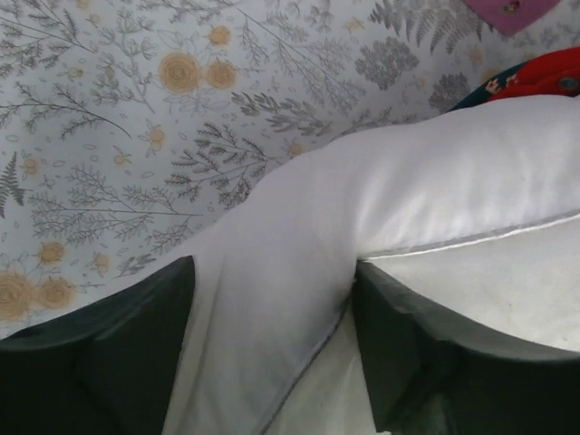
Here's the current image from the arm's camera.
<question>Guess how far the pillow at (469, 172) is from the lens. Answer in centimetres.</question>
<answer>Roughly 16.4 centimetres.</answer>
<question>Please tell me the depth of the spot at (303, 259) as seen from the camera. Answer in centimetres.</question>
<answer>Roughly 13.8 centimetres from the viewpoint.</answer>
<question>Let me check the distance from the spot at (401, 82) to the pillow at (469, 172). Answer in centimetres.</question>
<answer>About 30.4 centimetres.</answer>
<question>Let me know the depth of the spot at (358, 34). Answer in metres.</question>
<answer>Roughly 0.422 metres.</answer>
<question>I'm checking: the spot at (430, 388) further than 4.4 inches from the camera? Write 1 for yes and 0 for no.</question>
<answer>0</answer>
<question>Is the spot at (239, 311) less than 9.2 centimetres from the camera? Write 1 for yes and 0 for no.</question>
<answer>0</answer>
